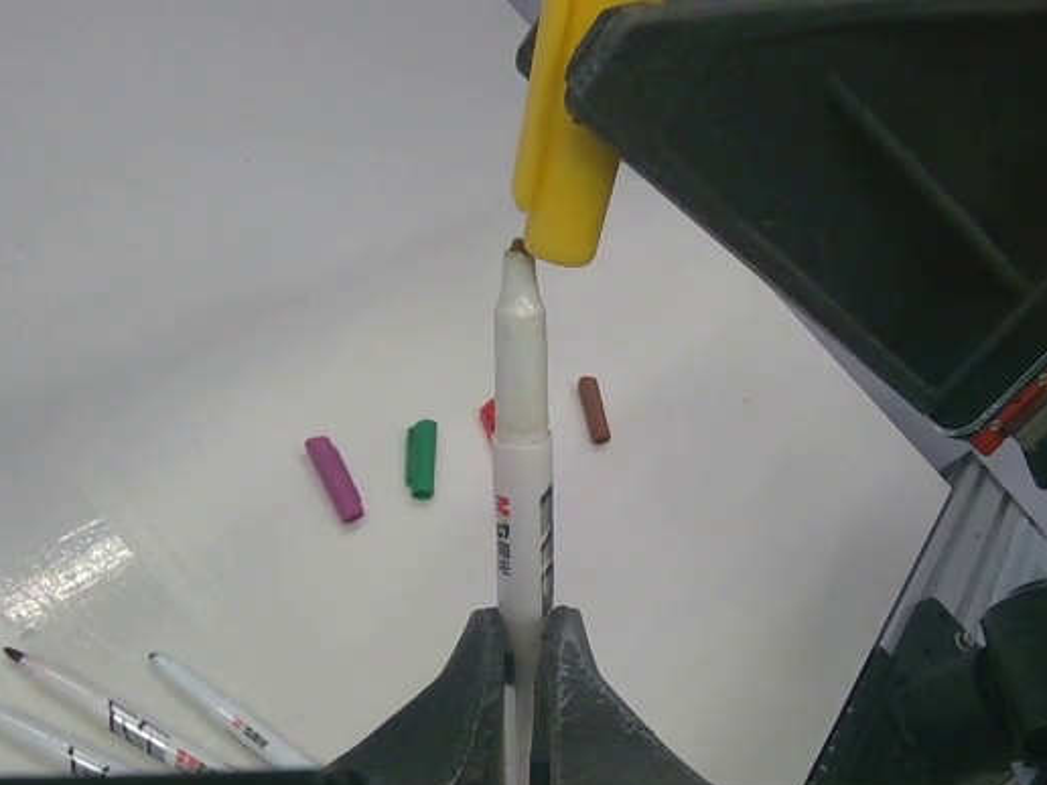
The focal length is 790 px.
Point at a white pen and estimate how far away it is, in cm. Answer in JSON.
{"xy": [147, 735], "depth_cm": 26.9}
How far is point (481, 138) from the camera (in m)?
0.549
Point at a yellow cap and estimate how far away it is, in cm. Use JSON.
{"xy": [567, 171], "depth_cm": 10.5}
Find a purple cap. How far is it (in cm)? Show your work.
Location: (327, 461)
Edges: (315, 436), (356, 519)
Apparent size = √((356 - 315)² + (519 - 436)²) = 93 px
Physical size ≈ 4.4 cm
Distance from the camera = focal length × physical size / apparent size = 790 × 4.4 / 93 = 37.4 cm
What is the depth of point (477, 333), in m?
0.457
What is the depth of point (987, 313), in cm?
12.6
